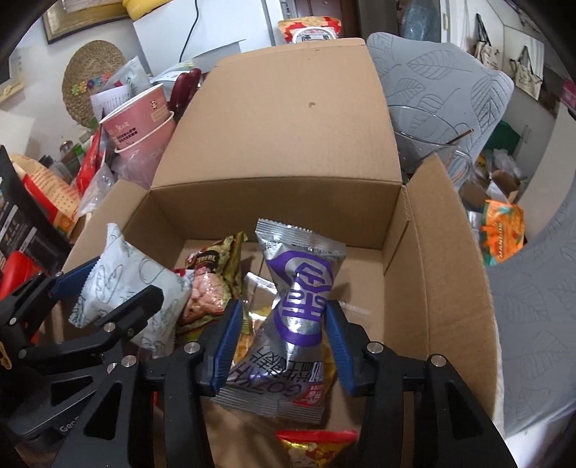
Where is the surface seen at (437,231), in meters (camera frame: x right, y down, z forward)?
(0.079, -0.007, 0.094)

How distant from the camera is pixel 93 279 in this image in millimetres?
117

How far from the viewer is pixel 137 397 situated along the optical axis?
4.9 cm

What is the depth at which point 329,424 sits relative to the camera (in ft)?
0.413

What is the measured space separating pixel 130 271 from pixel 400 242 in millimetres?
199

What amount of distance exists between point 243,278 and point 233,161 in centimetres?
10.7

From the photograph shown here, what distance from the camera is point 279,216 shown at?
7.58 inches

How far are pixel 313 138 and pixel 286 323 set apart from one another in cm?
13.8

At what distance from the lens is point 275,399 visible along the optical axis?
9.9 cm

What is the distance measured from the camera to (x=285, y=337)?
100 mm

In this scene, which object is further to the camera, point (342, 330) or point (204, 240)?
point (204, 240)

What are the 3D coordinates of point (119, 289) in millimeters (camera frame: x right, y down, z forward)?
(-117, 31, 124)

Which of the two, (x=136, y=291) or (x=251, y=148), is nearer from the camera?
(x=136, y=291)

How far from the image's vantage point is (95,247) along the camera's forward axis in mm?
139

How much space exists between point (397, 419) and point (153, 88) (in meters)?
0.299

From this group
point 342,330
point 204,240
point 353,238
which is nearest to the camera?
point 342,330

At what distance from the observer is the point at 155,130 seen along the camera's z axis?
185 millimetres

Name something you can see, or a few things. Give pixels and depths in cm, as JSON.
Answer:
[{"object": "silver pack", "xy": [302, 288], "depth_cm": 11.1}]
